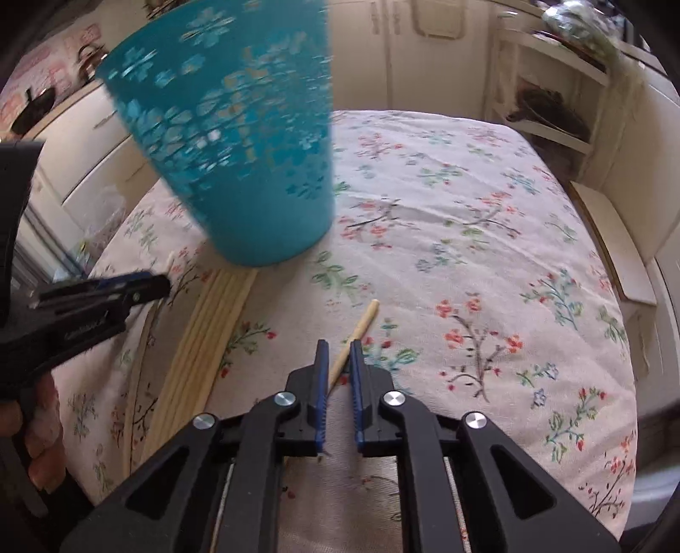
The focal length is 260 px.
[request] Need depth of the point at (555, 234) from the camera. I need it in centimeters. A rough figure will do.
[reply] The camera is separated from the point at (555, 234) by 15 cm.
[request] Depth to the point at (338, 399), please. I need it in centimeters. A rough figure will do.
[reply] In camera coordinates, the point at (338, 399) has a depth of 12 cm.
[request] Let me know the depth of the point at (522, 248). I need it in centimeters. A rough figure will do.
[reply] Looking through the camera, the point at (522, 248) is about 15 cm away.
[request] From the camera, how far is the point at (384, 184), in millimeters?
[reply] The point at (384, 184) has a depth from the camera of 206 mm.
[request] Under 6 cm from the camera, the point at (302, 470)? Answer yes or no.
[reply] no
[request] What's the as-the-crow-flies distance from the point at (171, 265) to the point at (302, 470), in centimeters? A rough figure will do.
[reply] A straight line from the point at (171, 265) to the point at (302, 470) would be 18 cm long.
